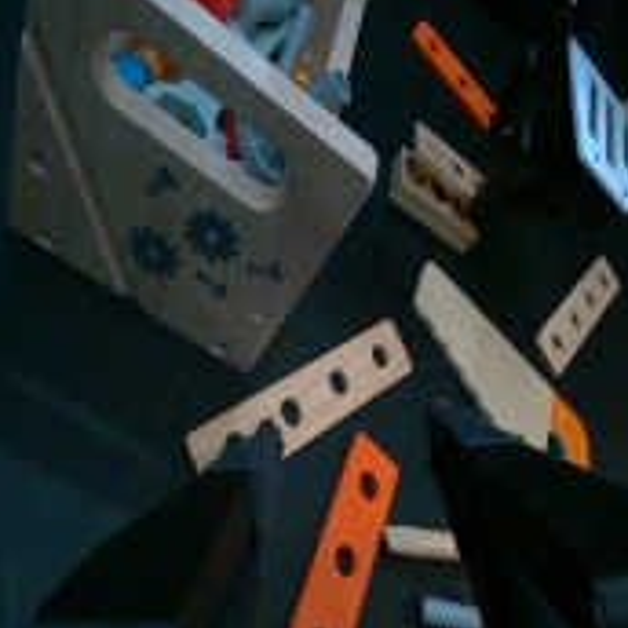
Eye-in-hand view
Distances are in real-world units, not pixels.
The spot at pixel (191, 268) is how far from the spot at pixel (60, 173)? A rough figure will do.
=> 6 cm
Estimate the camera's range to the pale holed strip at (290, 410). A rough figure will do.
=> 31 cm
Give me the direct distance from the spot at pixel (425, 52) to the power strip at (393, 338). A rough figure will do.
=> I'd need a view that shows the power strip, and this one doesn't.
